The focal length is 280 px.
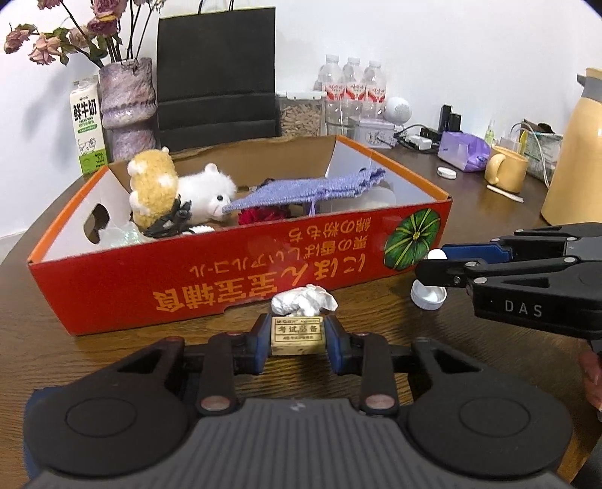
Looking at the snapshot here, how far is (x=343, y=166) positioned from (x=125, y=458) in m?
0.383

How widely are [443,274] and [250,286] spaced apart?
0.427 ft

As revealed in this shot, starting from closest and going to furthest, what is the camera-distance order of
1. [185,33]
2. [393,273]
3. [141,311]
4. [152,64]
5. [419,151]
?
[141,311] → [393,273] → [185,33] → [152,64] → [419,151]

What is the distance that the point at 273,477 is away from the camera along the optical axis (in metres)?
0.037

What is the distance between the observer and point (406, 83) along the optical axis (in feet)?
2.225

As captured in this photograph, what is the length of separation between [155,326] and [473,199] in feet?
1.576

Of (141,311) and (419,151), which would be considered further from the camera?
(419,151)

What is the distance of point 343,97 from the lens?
2.030ft

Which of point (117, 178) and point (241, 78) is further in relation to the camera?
point (241, 78)

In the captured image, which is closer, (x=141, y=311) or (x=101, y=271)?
(x=101, y=271)

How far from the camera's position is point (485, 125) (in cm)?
80.7

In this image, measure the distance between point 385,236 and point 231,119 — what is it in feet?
1.576

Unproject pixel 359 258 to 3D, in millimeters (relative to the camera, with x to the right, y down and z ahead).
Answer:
(46, 5, 209)

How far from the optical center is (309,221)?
172 mm

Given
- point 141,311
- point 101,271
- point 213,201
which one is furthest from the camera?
point 213,201

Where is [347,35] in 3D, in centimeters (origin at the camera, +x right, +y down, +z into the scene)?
(12.9, -57.1, 57.0)

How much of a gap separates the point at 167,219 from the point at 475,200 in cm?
45.4

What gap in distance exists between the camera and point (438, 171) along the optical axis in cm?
49.3

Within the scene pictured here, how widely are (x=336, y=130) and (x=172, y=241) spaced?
0.551 m

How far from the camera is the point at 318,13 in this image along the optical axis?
0.522 metres

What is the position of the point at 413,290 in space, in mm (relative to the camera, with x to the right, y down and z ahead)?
(92, 31, 211)

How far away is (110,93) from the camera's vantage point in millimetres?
422

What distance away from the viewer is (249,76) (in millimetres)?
499
